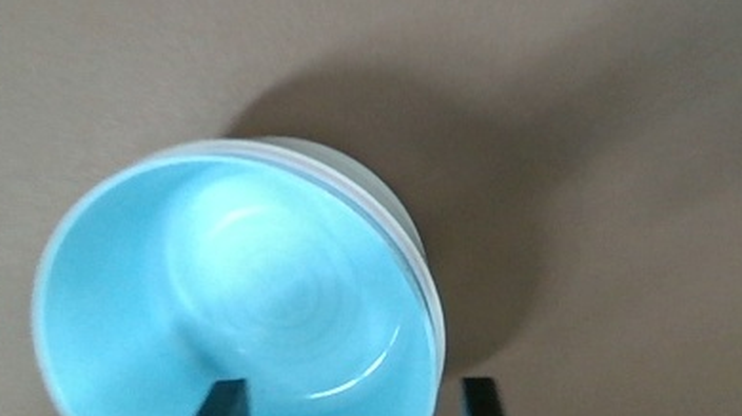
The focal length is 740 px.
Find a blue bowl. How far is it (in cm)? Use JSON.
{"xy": [259, 263], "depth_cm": 24.1}
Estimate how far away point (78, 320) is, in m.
0.213
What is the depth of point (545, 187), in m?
0.249
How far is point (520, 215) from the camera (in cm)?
25.2
